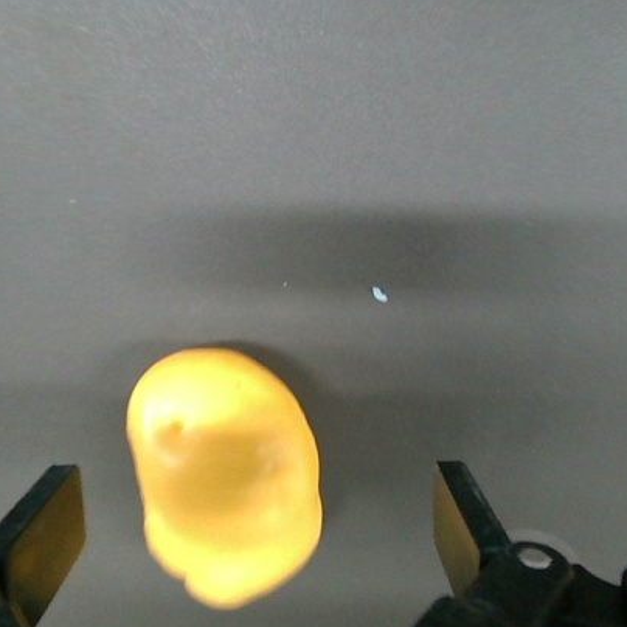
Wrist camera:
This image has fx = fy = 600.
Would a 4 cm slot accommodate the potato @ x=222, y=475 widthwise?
no

